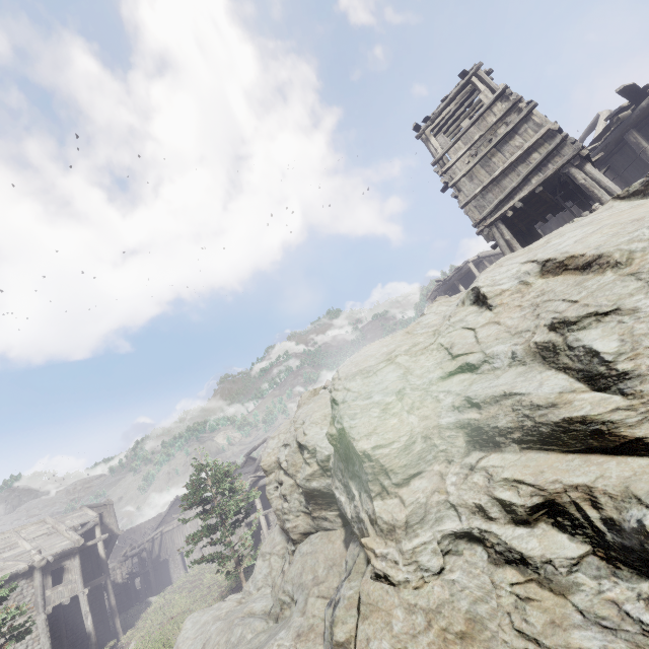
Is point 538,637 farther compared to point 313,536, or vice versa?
point 313,536

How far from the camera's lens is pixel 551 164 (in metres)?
10.8

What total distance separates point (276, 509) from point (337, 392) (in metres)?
7.20

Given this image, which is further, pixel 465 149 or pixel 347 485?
pixel 465 149

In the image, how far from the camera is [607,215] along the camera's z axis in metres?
5.42

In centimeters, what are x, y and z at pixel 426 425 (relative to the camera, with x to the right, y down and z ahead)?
(148, 146, 471)

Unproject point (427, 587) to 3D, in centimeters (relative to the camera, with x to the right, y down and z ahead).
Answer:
(123, 314, 387)

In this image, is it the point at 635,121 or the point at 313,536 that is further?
the point at 635,121

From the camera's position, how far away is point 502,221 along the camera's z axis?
12.4 meters

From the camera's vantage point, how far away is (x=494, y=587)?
11.9 feet

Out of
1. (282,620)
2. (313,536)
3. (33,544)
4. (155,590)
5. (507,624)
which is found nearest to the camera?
(507,624)

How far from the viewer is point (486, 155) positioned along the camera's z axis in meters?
12.4

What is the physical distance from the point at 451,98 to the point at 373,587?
16164 millimetres

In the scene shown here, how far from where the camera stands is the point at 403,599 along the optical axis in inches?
152

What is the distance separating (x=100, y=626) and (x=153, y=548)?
48.4 ft

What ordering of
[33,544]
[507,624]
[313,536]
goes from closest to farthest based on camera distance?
[507,624], [313,536], [33,544]

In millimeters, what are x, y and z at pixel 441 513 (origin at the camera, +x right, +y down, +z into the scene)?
(1499, 2420, 4152)

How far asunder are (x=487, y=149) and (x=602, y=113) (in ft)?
45.3

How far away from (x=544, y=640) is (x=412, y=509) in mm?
1581

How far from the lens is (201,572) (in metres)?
31.7

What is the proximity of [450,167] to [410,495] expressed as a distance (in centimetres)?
1310

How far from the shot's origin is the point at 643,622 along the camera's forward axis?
2762 mm

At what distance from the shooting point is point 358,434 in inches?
187
